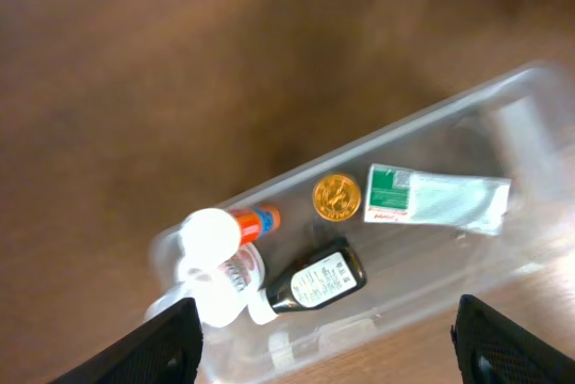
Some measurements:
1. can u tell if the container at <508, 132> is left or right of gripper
right
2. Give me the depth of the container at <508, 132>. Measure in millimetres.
330
